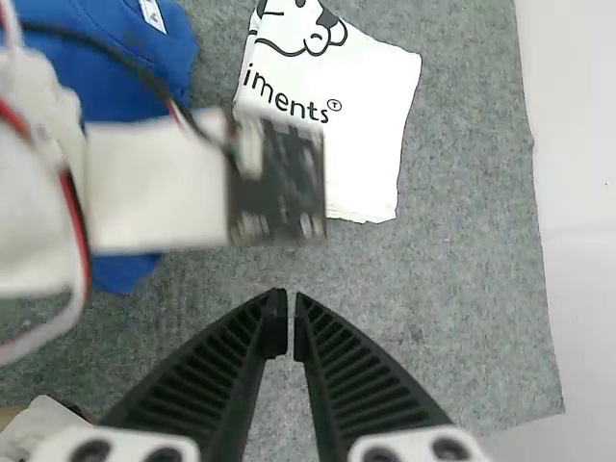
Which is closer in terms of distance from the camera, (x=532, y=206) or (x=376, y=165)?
(x=376, y=165)

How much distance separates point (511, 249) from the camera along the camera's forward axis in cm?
46.1

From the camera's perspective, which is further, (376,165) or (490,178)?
(490,178)

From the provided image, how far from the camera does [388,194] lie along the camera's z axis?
1.110ft

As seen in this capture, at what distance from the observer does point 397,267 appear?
1.239 feet

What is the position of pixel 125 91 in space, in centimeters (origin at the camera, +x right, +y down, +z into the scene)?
(-11.8, -8.6, 26.9)

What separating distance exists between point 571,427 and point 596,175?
10.44 inches

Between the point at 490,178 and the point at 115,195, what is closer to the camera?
the point at 115,195

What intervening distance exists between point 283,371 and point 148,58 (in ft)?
0.744

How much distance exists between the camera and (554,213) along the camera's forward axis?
475 mm

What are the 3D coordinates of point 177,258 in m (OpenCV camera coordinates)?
(-0.090, 0.017, 0.281)

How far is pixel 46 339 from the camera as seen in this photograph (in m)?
0.235

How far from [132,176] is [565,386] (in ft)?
1.656

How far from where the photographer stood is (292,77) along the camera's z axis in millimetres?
322

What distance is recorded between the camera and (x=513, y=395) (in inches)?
17.04

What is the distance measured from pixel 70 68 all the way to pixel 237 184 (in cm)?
19.5

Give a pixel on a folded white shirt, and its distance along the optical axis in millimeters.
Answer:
(337, 126), 331 millimeters

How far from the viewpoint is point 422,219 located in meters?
0.399
